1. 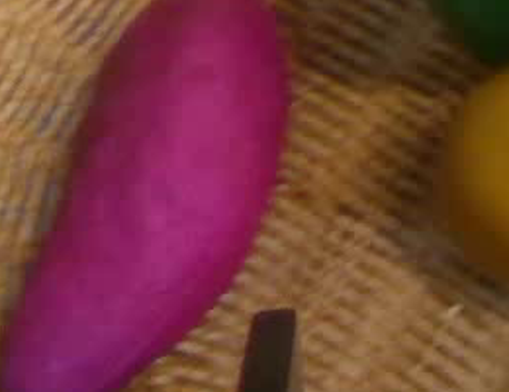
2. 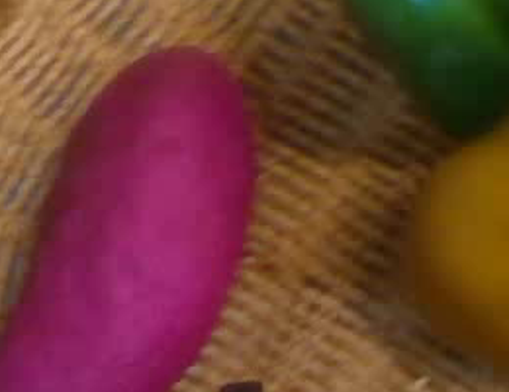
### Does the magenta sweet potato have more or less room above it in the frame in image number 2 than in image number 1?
more

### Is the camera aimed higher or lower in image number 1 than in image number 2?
lower

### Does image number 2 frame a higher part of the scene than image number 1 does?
yes

